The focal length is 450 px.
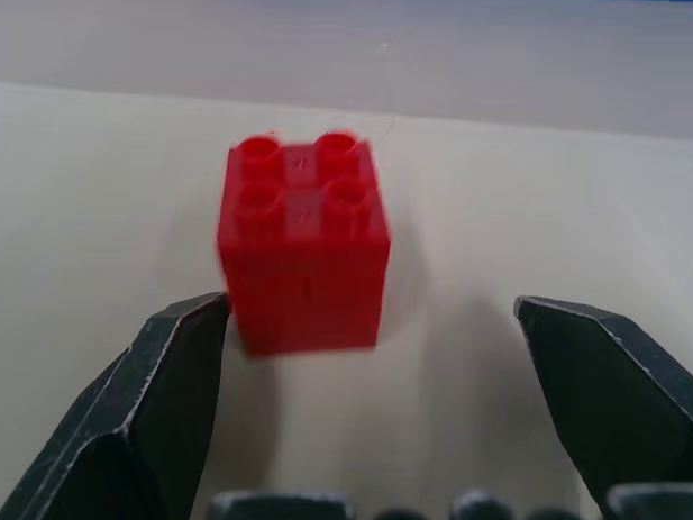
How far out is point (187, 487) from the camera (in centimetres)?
6.8

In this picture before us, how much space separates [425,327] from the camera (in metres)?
0.109

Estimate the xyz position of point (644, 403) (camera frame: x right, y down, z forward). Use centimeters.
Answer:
(4.3, 2.1, 6.4)

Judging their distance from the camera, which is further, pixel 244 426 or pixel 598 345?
pixel 244 426

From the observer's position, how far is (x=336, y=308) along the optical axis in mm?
96

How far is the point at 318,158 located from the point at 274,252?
2.5 cm

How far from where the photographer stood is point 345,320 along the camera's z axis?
0.099 metres

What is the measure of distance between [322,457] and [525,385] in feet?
0.156

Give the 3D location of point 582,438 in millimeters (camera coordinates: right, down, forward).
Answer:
(41, 31, 77)

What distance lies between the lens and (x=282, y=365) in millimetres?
103

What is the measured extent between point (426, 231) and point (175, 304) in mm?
75

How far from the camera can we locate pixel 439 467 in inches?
3.43

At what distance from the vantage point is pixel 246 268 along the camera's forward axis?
8.6 centimetres

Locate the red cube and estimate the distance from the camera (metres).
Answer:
[304,257], 0.086 metres

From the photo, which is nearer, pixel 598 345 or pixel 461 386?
pixel 598 345

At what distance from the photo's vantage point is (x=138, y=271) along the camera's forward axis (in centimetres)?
11.5

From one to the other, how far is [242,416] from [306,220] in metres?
0.044
